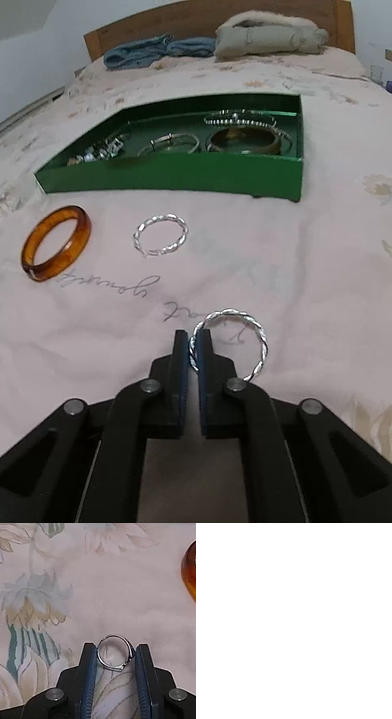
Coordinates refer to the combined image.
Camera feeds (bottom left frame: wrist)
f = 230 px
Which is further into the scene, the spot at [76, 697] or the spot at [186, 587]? Probably the spot at [186, 587].
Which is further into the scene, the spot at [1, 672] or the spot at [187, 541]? Probably the spot at [187, 541].
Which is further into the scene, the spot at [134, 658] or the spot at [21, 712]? Probably the spot at [134, 658].
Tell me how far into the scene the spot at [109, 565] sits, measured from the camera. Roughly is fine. That's 160 millimetres.
